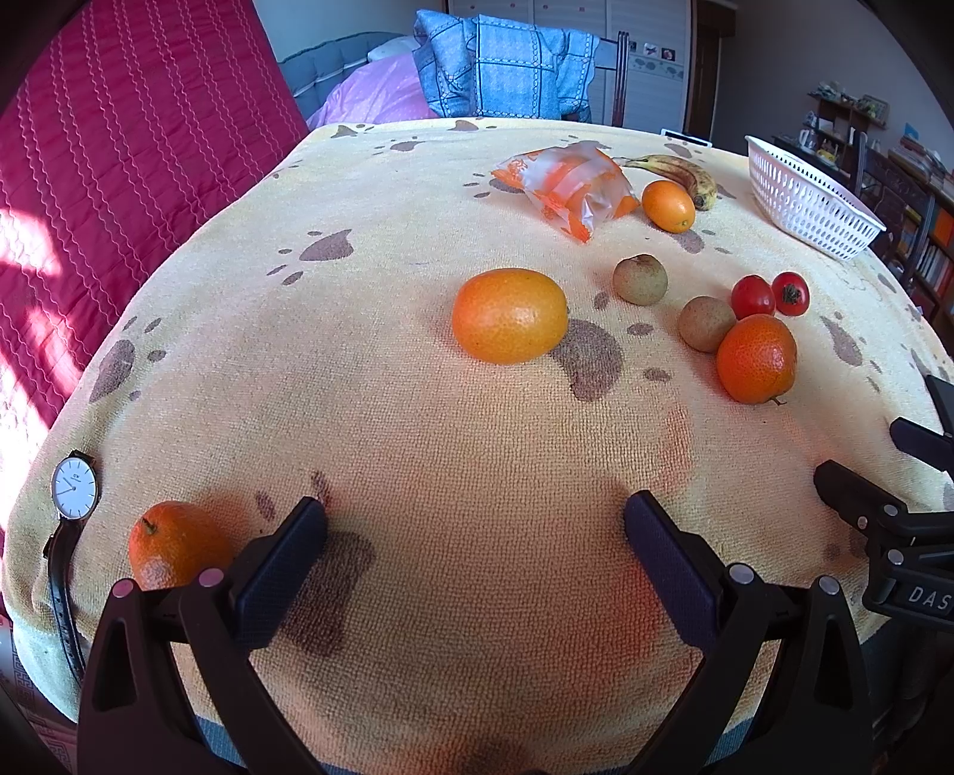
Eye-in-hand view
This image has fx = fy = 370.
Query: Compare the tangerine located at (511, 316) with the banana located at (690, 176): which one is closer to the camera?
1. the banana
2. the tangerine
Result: 2
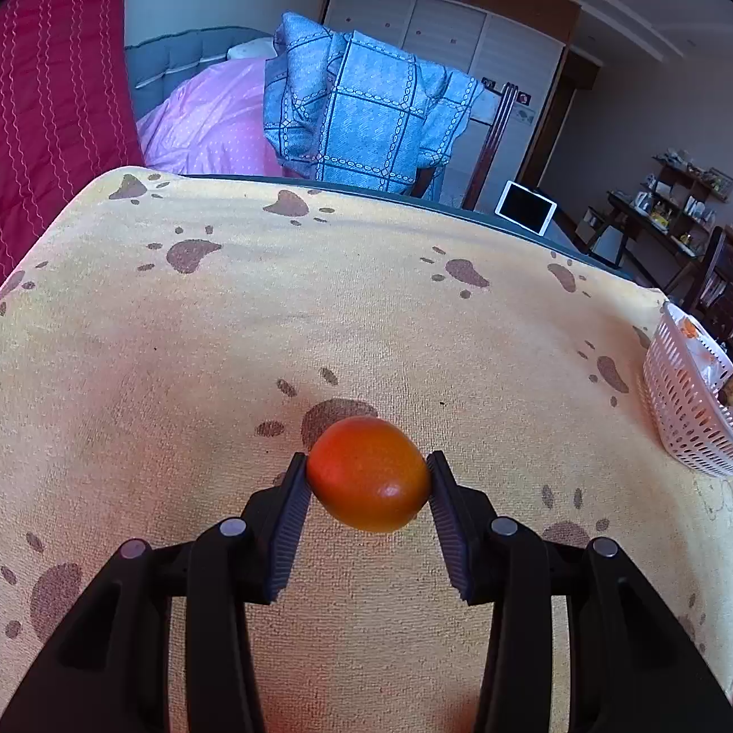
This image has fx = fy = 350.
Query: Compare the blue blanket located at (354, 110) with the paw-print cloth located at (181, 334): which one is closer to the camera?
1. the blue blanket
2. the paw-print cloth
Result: 2
